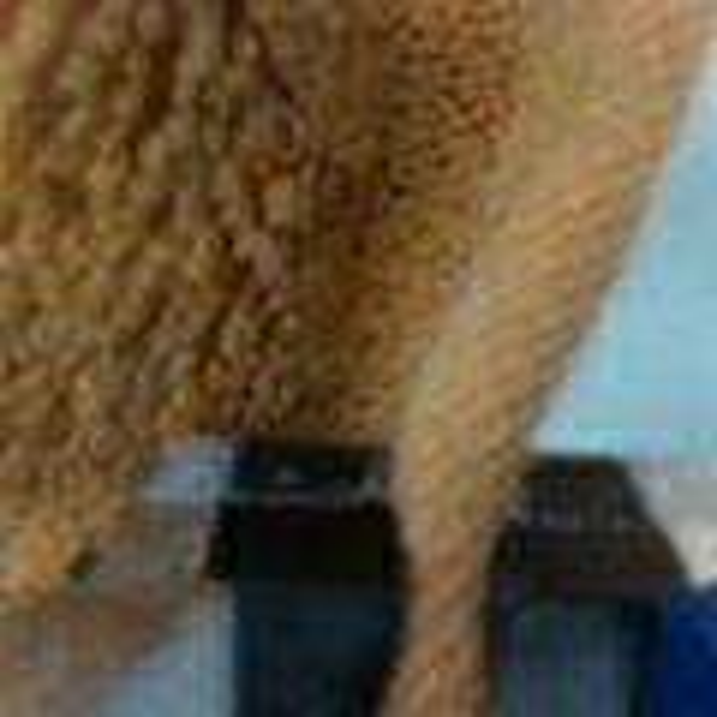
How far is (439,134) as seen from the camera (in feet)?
0.349

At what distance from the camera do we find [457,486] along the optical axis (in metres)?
0.073

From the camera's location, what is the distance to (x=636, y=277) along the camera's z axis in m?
0.116

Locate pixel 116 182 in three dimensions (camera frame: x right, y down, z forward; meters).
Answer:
(-0.023, -0.017, 0.076)

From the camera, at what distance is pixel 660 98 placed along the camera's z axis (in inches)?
2.98

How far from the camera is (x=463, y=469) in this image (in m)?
0.074

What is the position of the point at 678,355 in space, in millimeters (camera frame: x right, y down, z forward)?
(40, -4, 124)

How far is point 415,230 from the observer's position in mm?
108

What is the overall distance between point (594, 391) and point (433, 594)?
0.063 meters

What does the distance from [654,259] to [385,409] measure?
0.129 feet

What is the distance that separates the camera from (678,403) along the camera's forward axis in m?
0.128

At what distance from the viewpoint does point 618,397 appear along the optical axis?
0.413 ft

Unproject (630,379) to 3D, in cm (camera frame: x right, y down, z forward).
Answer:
(3.3, -0.1, 12.5)

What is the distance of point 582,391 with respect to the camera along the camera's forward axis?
124 mm
